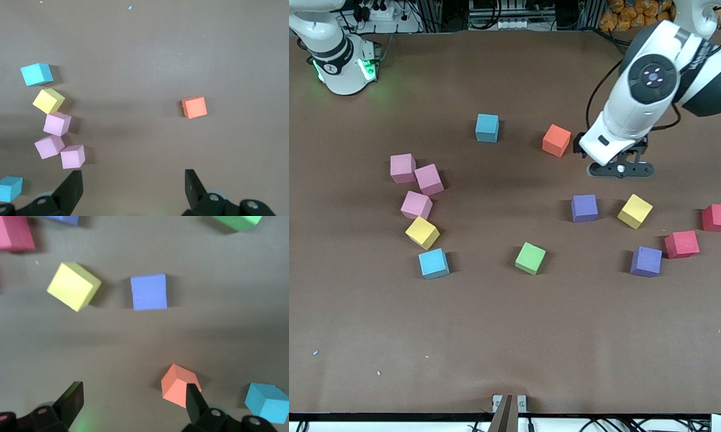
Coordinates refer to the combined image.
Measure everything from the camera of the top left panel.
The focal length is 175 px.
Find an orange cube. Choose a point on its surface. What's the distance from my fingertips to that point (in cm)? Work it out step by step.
Where the fingertips would meet: at (134, 172), depth ≈ 16.4 cm
Orange cube: at (195, 108), depth ≈ 55.9 cm
Forward = object depth - fingertip depth = 55.9 - 16.4 = 39.5 cm
Right of the fingertips ≈ 16.8 cm
Down from the fingertips ≈ -6.1 cm
Straight-line distance = √(forward² + right² + down²) = √(39.5² + 16.8² + (-6.1)²) = 43.4 cm
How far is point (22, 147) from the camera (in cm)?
64.4
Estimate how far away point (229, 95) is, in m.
0.61
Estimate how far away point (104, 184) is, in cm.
66.9
